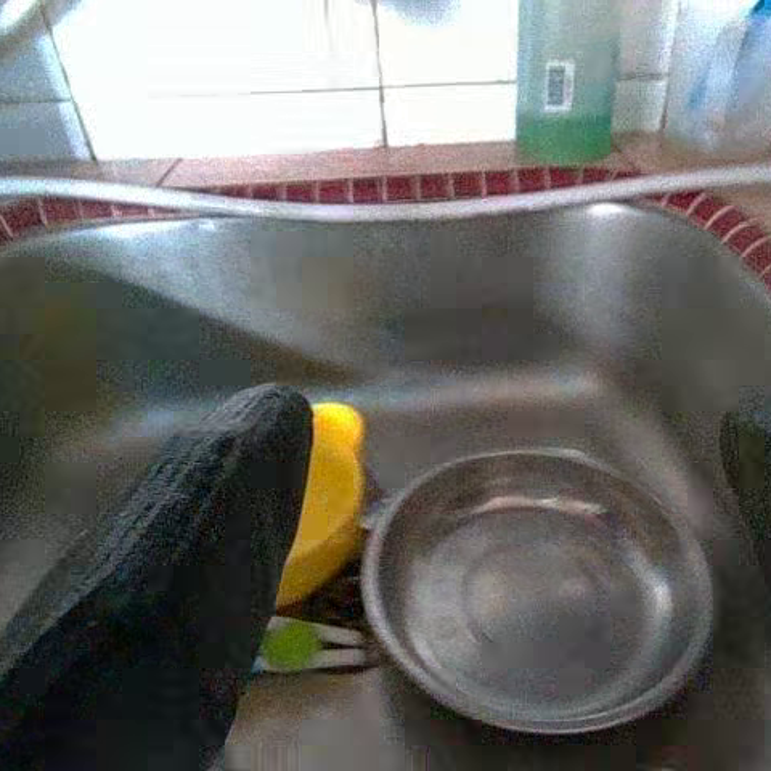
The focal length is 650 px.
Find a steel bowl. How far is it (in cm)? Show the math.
Pixel: (538, 587)
Endpoints: (406, 490), (669, 698)
Span in the image = sqrt((669 - 406)**2 + (698 - 490)**2) = 335 px
Real span ~ 15.2 cm
Depth = focal length * real span / span in the image = 650 * 15.2 / 335 = 29.5 cm
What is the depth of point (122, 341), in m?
0.369
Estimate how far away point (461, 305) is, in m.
0.383
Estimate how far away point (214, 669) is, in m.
0.069
